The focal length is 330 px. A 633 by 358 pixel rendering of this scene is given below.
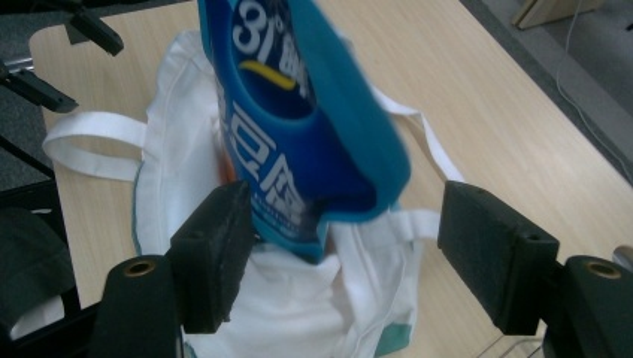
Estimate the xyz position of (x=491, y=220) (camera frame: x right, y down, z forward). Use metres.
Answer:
(0.041, 0.010, 0.076)

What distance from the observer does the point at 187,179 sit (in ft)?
0.972

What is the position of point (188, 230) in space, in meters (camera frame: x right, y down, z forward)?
(-0.028, 0.011, 0.072)

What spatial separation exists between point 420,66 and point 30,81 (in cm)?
41.7

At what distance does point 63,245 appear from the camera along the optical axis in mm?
328

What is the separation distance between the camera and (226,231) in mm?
75

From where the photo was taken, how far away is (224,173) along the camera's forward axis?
27.5 centimetres

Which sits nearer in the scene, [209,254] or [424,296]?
[209,254]

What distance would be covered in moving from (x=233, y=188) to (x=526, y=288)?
0.076 meters

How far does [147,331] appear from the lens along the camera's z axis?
5.1cm

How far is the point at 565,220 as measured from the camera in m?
0.366

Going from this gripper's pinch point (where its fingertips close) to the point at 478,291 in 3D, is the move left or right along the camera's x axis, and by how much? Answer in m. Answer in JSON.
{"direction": "right", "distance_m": 0.032}

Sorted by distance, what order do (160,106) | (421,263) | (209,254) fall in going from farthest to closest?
(421,263) → (160,106) → (209,254)

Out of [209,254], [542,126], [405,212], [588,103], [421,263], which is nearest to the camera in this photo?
[209,254]

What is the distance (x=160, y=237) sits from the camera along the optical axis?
0.279 metres

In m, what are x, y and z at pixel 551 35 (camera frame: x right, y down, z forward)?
(1.119, -0.684, 1.527)

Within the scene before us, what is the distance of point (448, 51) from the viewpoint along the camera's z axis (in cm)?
46.3

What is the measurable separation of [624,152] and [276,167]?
164.7 centimetres

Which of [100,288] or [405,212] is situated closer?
[405,212]

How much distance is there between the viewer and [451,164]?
37.3cm

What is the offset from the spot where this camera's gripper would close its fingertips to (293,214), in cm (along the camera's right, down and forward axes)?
(-2.3, 1.5, 9.1)

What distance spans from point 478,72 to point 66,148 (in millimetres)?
502

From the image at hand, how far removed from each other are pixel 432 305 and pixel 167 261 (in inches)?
11.77

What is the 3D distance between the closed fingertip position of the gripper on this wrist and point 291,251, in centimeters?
14.1

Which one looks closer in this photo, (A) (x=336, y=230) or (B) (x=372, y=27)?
(A) (x=336, y=230)

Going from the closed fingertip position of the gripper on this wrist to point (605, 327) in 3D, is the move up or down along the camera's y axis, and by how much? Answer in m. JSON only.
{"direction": "down", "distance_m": 0.017}

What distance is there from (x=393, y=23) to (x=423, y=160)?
23.1 centimetres
